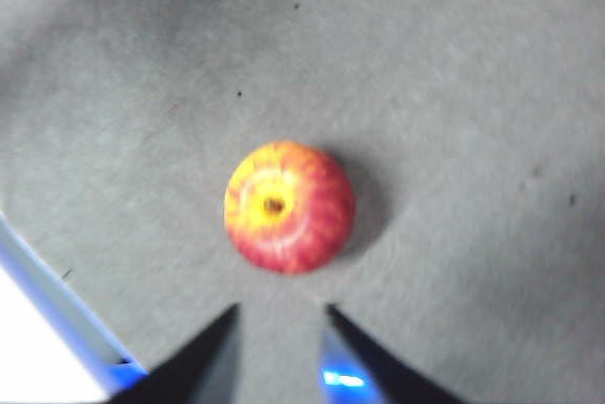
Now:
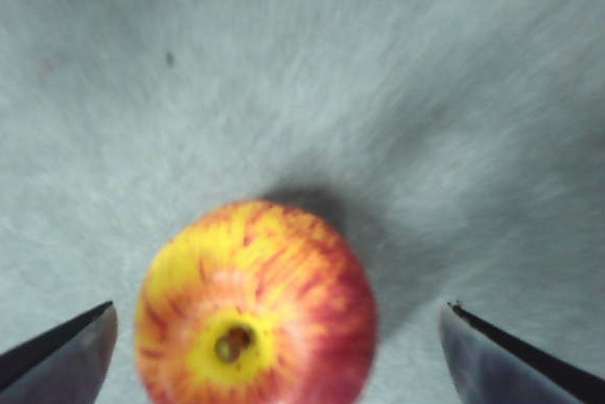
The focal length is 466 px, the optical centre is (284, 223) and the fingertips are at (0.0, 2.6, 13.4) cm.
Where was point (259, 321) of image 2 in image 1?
[285, 186]
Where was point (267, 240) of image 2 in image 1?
[285, 148]
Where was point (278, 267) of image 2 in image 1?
[291, 158]
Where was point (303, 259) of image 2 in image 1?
[303, 154]
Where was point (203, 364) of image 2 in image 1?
[258, 214]
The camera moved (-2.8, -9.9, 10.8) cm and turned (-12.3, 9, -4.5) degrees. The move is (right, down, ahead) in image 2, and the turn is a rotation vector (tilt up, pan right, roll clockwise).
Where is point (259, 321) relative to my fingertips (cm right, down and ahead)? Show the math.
Same point in image 1: (285, 186)
Lens distortion: small
Corrected for the turn = (285, 186) rotated by (12.3, -9, 4.5) degrees = (217, 78)
Shift in y = 78 - 321 = -243 px
Pixels from centre = 78 - 223 = -145 px
Depth = (focal length · move down - pixels from centre · move ahead) / shift = (466 · (-9.9) - (-145) · 10.8) / (-243) = (-4613.4 - (-1566)) / (-243) = -3047.4 / (-243) = 12.5 cm
Right of the camera = (x - centre x) · depth / focal length = (259 - 284) · 12.5 / 466 = -0.7 cm
Down from the camera = (y - centre y) · depth / focal length = (321 - 223) · 12.5 / 466 = 2.6 cm
Offset = (right, down, depth) - fingertips = (-0.7, 2.6, 12.5) - (0.0, 2.6, 13.4) = (-0.7, 0.0, -0.9) cm
Between the fingers? yes
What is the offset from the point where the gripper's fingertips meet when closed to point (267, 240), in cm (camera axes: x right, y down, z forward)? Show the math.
Same point in image 1: (285, 148)
Lens distortion: small
Corrected for the turn = (285, 148) rotated by (12.3, -9, 4.5) degrees = (219, 36)
Shift in y = 36 - 240 = -204 px
Pixels from centre = 36 - 223 = -187 px
Depth = (focal length · move down - pixels from centre · move ahead) / shift = (466 · (-9.9) - (-187) · 10.8) / (-204) = (-4613.4 - (-2019.6)) / (-204) = -2593.8 / (-204) = 12.7 cm
Right of the camera = (x - centre x) · depth / focal length = (267 - 284) · 12.7 / 466 = -0.5 cm
Down from the camera = (y - centre y) · depth / focal length = (240 - 223) · 12.7 / 466 = 0.5 cm
Offset = (right, down, depth) - fingertips = (-0.5, 0.5, 12.7) - (0.0, 2.6, 13.4) = (-0.5, -2.1, -0.7) cm
Between the fingers? no
